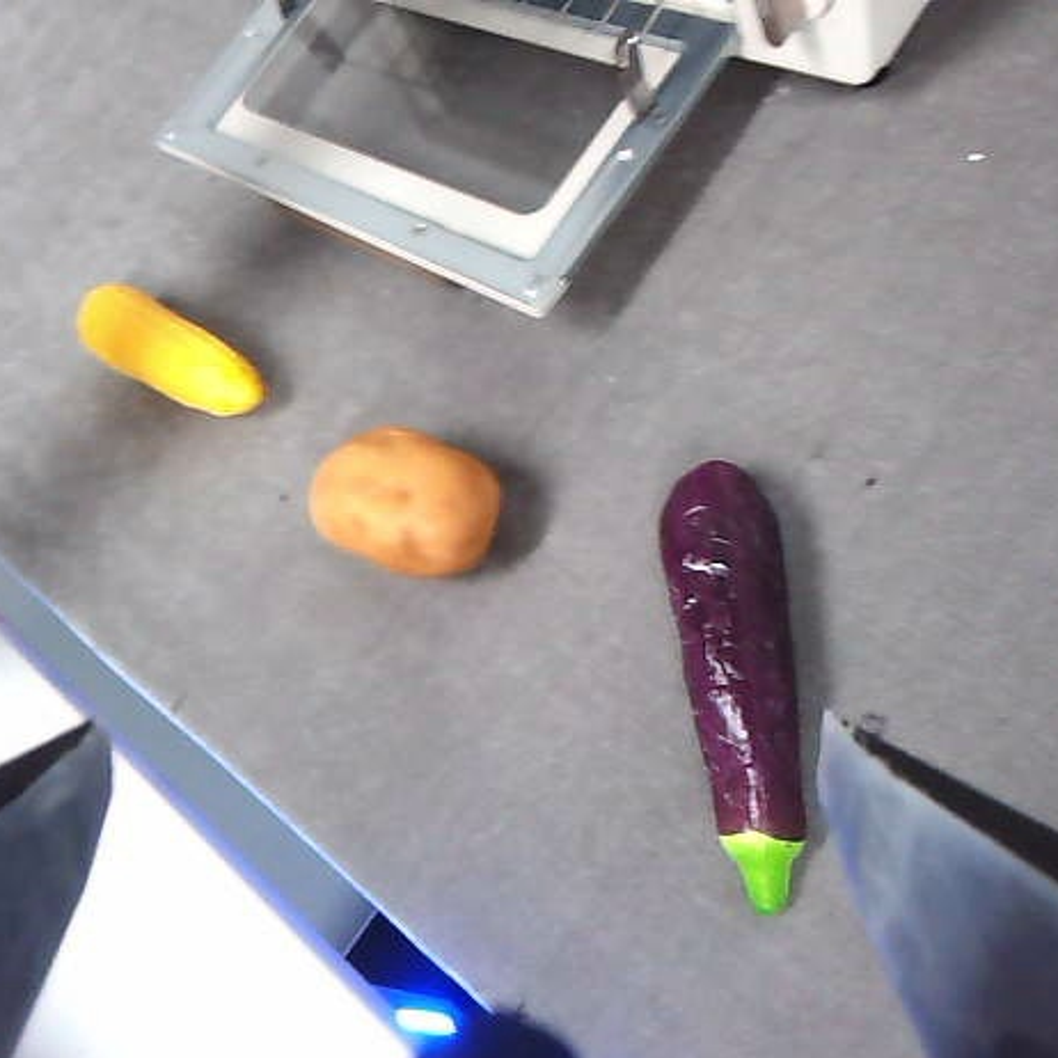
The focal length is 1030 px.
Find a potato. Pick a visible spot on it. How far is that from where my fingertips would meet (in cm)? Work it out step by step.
Where the fingertips would meet: at (479, 745), depth: about 13.4 cm
Potato: at (408, 502), depth: about 43.1 cm
Ahead = object depth - fingertip depth = 43.1 - 13.4 = 29.7 cm
Right of the fingertips: about -3.0 cm
Down from the fingertips: about -4.4 cm
Total distance = sqrt(ahead^2 + right^2 + down^2) = sqrt(29.7^2 + (-3.0)^2 + (-4.4)^2) = 30.2 cm
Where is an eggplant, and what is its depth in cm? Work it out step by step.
Location: (720, 525)
Edge pixels: (707, 464), (781, 907)
Size in the image = sqrt((781 - 707)^2 + (907 - 464)^2) = 449 px
Real size: about 16.5 cm
Distance = focal length * real size / size in the image = 1030 * 16.5 / 449 = 37.9 cm
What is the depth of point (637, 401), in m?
0.47
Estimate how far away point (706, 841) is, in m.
0.39
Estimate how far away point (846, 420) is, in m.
0.43
